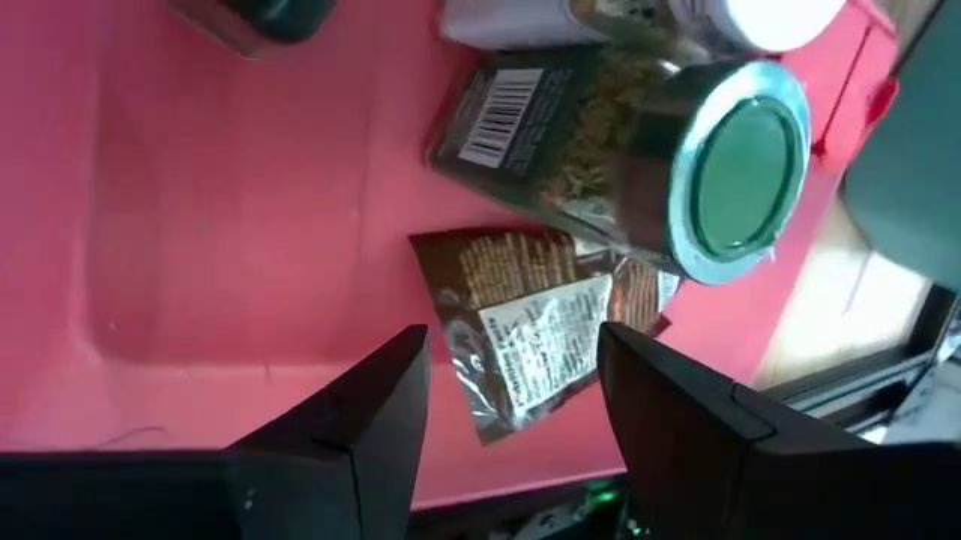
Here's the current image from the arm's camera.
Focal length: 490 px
L/R offset to the green-lidded jar @ (706,156): 32mm right
the brown food packet @ (526,338) distance from fingertips: 84mm
